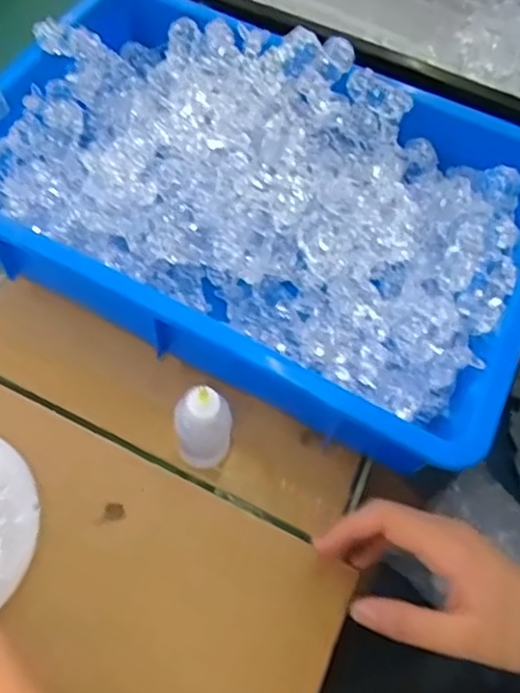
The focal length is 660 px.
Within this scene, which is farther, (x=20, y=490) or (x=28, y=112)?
(x=28, y=112)

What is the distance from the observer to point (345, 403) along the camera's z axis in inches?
15.14

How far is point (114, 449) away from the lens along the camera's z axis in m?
0.45

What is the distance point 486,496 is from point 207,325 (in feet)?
2.79

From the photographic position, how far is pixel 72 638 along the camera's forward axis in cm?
38.9

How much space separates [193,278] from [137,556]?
0.19 metres

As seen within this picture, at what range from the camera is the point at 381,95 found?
484mm

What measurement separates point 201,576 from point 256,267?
0.20 meters

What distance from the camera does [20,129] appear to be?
474 mm

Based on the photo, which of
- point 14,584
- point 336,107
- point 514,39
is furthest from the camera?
point 514,39

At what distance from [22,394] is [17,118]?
0.21m

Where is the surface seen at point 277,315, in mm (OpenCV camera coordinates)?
(12, -24, 478)

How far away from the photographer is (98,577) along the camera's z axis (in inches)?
16.17

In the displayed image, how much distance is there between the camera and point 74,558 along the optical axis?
417mm

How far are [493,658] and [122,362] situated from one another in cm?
28.6

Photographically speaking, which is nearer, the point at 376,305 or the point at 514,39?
the point at 376,305

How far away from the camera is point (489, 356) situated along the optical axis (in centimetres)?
43.6

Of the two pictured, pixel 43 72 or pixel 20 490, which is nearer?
pixel 20 490

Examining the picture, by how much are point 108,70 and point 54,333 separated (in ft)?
0.72

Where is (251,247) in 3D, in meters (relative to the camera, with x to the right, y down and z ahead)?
(-0.007, -0.072, 0.467)

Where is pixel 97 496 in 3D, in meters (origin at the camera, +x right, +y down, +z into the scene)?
(-0.106, 0.096, 0.437)

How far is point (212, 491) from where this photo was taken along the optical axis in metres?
0.45

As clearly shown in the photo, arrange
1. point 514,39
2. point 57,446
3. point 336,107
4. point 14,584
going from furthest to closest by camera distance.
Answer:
point 514,39 > point 336,107 > point 57,446 > point 14,584
